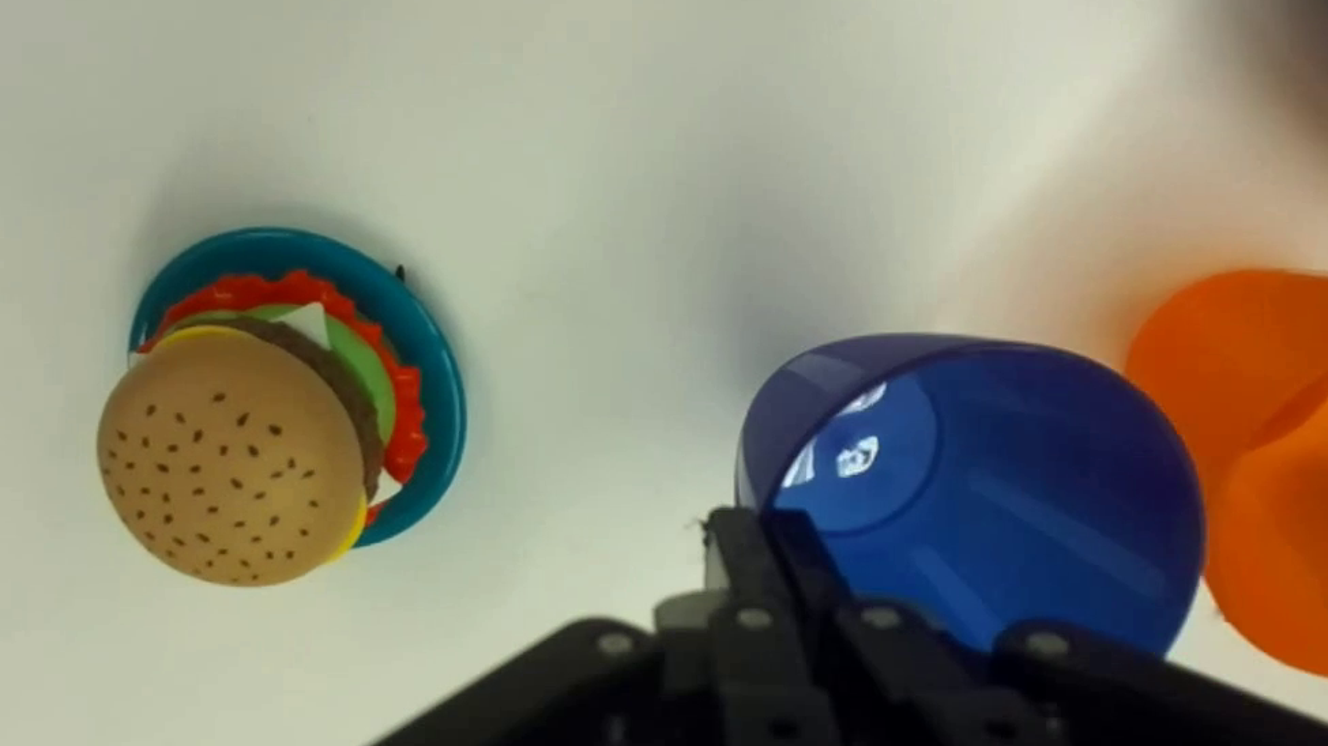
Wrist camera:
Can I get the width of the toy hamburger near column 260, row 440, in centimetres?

About 9.0cm across.

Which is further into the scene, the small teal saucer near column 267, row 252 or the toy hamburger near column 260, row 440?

The small teal saucer is the farther one.

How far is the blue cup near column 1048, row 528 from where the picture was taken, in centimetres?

The blue cup near column 1048, row 528 sits about 19.0cm away.

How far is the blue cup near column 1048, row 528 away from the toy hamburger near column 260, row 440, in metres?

Just about 0.166m.

